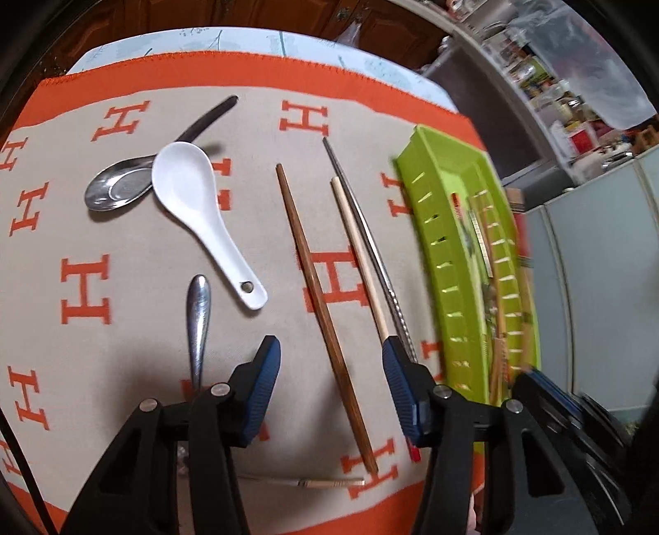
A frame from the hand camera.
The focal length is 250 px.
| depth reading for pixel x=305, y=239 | 167 mm |
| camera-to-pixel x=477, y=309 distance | 160 mm |
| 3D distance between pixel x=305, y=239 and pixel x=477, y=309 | 133 mm |
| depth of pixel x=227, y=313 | 140 mm |
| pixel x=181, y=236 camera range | 138 mm |
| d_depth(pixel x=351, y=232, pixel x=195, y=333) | 53 mm |
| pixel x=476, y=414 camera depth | 62 mm |
